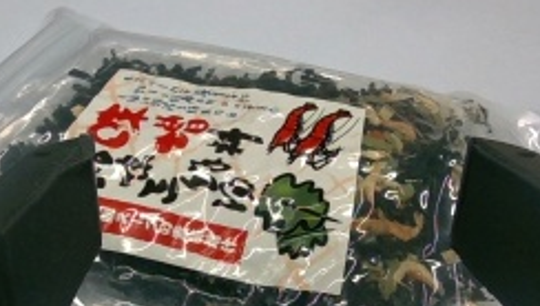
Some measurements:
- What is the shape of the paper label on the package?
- It is rectangular.
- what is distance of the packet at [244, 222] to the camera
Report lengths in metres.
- roughly 0.172 meters
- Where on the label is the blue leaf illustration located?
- The leaf is green, at the label's lower right.
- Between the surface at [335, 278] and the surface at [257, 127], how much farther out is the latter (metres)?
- roughly 0.052 meters
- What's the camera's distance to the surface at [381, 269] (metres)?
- roughly 0.164 meters
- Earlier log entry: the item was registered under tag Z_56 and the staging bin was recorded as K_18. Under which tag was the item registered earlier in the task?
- Tag Z_56
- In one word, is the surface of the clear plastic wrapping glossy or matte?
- Glossy
